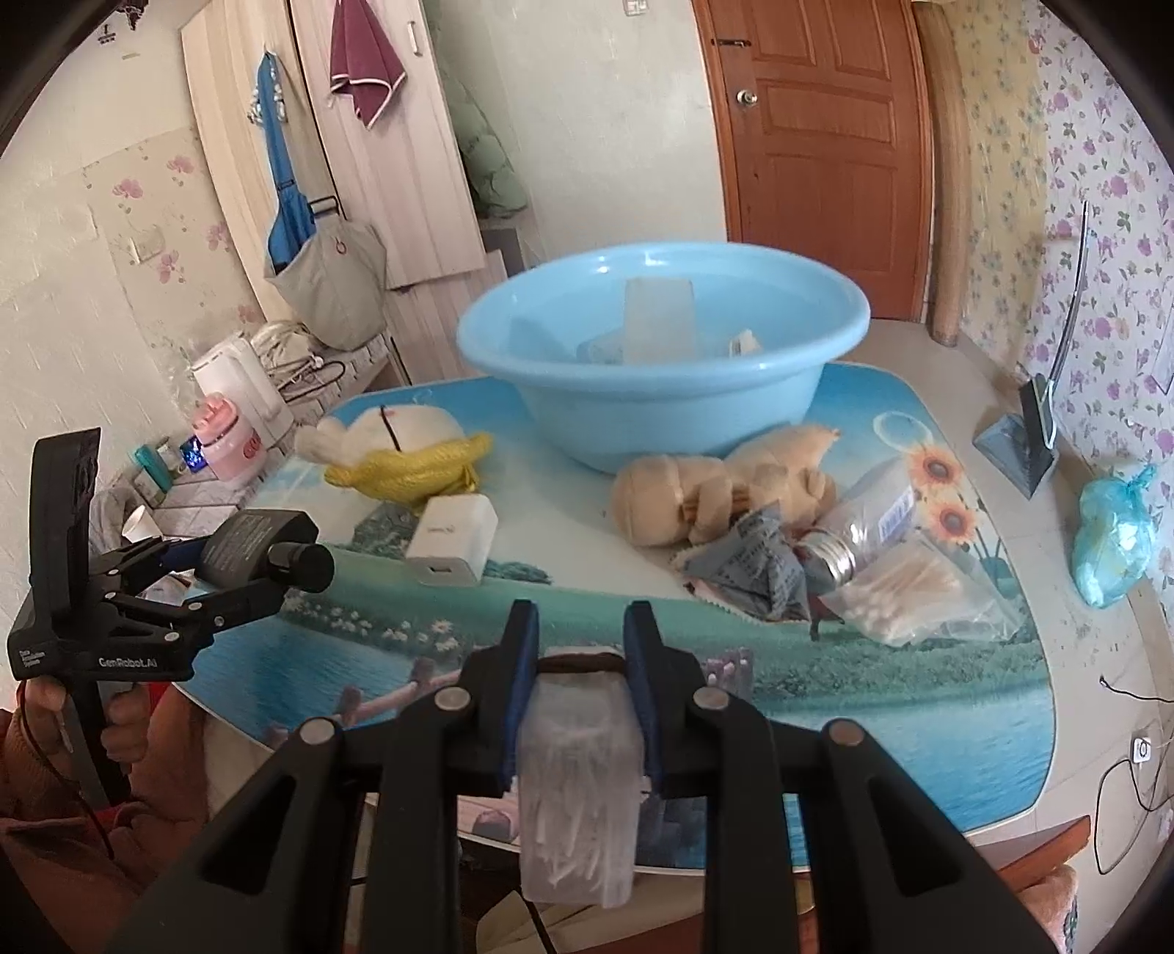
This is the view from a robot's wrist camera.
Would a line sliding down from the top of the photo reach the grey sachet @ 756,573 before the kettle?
No

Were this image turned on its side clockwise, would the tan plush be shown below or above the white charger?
Below

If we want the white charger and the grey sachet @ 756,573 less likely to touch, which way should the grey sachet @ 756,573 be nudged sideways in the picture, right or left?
Right

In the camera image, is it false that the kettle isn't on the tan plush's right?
No

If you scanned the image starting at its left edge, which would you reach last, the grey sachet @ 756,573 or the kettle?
The grey sachet

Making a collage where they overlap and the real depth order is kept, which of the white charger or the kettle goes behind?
The kettle

